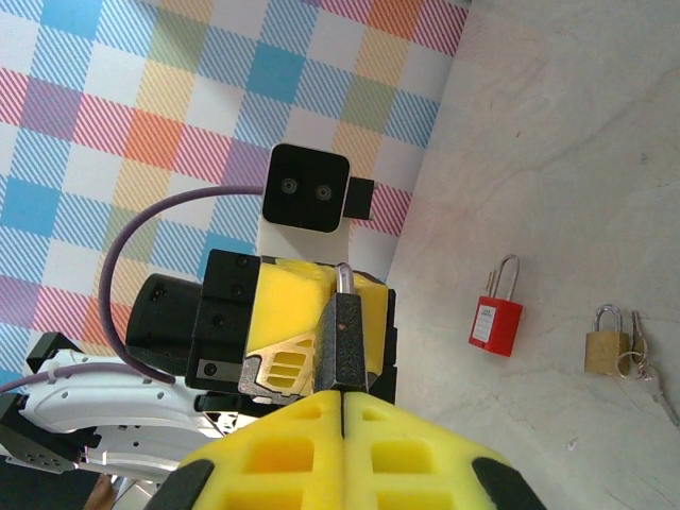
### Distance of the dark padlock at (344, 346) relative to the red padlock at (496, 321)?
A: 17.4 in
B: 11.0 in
B

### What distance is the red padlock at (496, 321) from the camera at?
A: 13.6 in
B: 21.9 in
A

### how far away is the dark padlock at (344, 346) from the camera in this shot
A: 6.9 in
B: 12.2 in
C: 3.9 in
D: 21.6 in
C

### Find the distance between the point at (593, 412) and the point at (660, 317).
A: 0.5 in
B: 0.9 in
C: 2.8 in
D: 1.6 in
C

